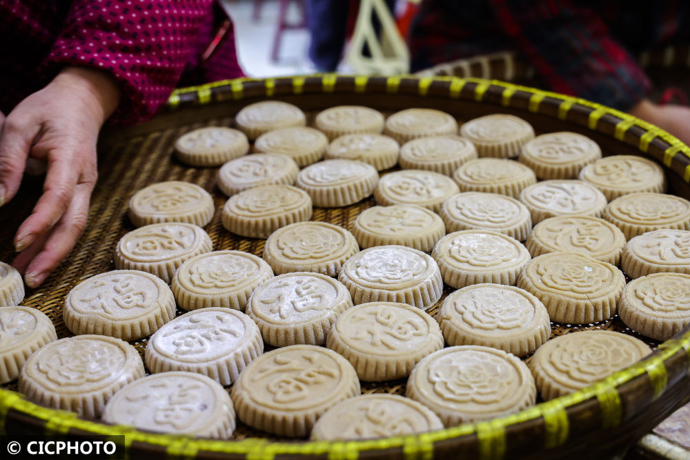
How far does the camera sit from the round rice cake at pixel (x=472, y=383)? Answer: 513 millimetres.
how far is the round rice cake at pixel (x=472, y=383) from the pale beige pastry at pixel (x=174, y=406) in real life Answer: 152 millimetres.
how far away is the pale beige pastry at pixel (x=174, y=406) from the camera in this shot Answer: 505 millimetres.
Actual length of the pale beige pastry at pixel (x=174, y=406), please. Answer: 64 millimetres.
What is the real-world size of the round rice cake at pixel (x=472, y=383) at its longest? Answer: 66 millimetres.
